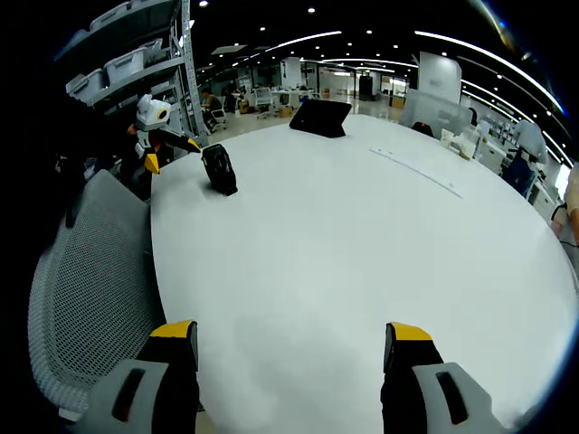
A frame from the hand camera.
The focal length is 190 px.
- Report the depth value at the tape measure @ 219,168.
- I'd say 13.2 inches.
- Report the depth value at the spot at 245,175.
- I'd say 15.3 inches.
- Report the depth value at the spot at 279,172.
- I'd say 15.2 inches.
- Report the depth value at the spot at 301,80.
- I'd say 178.3 inches.
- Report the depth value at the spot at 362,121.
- I'd say 28.6 inches.
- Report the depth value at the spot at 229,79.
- I'd say 166.6 inches.
